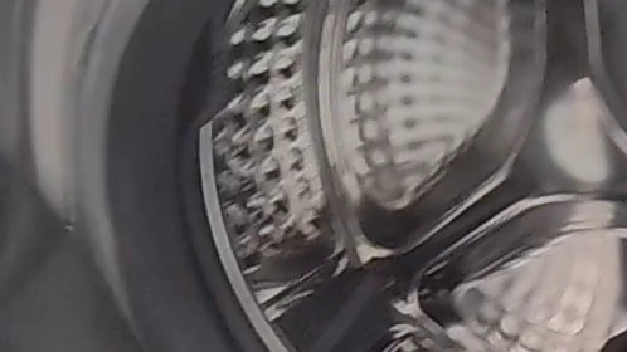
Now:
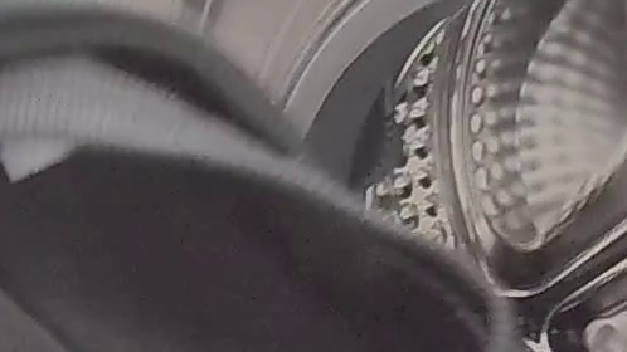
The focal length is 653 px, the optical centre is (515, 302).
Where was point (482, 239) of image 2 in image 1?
[350, 194]
